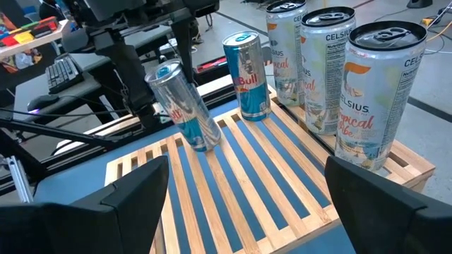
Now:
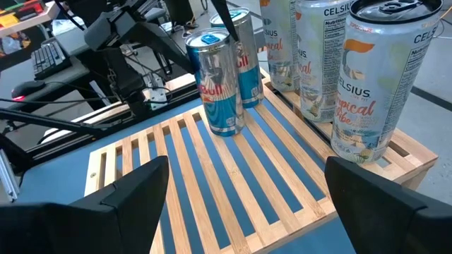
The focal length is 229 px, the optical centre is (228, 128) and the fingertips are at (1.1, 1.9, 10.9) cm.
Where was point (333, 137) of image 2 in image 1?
[337, 148]
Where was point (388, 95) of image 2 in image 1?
[385, 111]
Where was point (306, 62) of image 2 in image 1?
[310, 80]
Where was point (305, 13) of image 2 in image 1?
[309, 38]
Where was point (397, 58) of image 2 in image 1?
[390, 79]
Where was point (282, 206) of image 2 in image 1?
[290, 213]
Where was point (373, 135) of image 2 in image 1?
[374, 147]
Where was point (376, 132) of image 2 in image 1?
[376, 143]
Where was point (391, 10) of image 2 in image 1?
[384, 38]
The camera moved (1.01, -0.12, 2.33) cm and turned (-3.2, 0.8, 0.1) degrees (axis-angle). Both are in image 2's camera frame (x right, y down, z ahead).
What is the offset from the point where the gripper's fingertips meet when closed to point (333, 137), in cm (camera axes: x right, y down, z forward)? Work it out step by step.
In image 1: (337, 148)
Lens distortion: small
Corrected for the turn = (337, 148) rotated by (3.2, -0.8, -0.1) degrees = (333, 135)
Disparity in y = 135 - 137 = -2 px, too small to triangulate
Depth by eye ≈ 25.5 cm
Right of the camera = (x - centre x) * depth / focal length = (333 - 228) * 25.5 / 229 = 11.7 cm
Down from the camera = (y - centre y) * depth / focal length = (137 - 128) * 25.5 / 229 = 1.0 cm
Offset = (right, down, depth) - fingertips = (11.7, 1.0, 25.5) - (1.1, 1.9, 10.9) = (10.6, -0.9, 14.6) cm
Between the fingers? no
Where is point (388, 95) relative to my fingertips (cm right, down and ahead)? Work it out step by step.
In image 1: (385, 111)
Lens distortion: small
Corrected for the turn = (385, 111) rotated by (3.2, -0.8, -0.1) degrees = (381, 98)
Disparity in x = 381 - 388 = -7 px, too small to triangulate
Depth by eye ≈ 18.1 cm
Right of the camera ≈ 12.9 cm
Down from the camera ≈ -2.6 cm
Offset = (right, down, depth) - fingertips = (12.9, -2.6, 18.1) - (1.1, 1.9, 10.9) = (11.8, -4.5, 7.2) cm
Between the fingers? no
